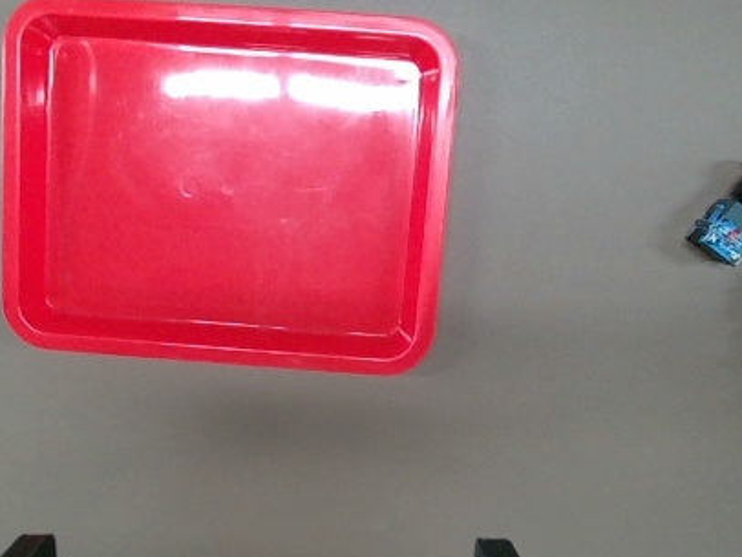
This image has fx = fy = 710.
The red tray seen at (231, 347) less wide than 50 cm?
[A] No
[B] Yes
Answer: B
